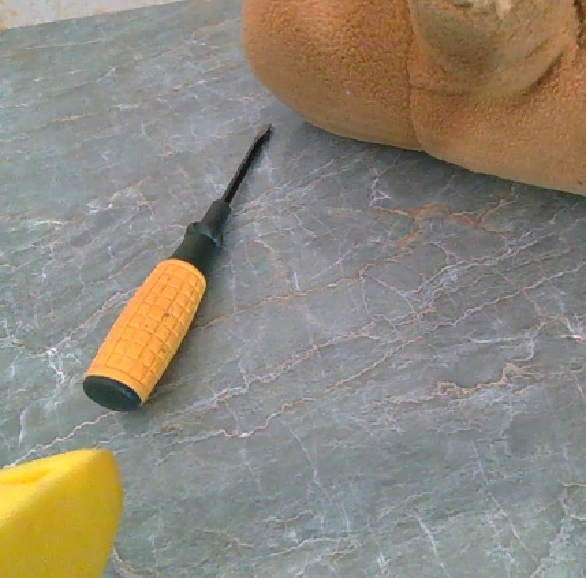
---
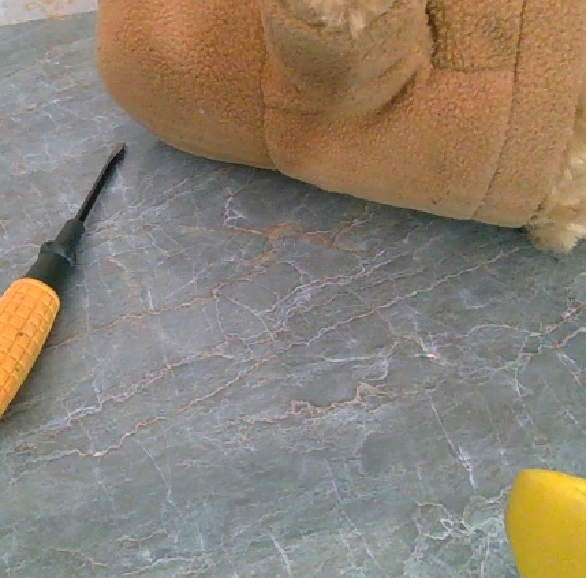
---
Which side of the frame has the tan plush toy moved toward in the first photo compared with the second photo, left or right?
Right.
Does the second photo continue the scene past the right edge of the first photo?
Yes.
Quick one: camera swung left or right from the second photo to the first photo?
Left.
